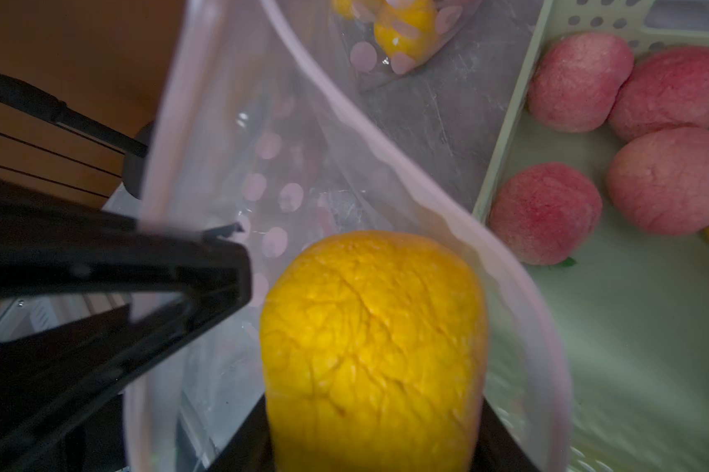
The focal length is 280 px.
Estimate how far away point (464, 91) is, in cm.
28.3
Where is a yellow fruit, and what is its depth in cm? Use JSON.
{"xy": [374, 319], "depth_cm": 6.3}
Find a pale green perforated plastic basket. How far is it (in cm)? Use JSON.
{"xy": [668, 324], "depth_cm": 19.4}
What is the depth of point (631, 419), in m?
0.188
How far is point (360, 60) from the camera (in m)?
0.274
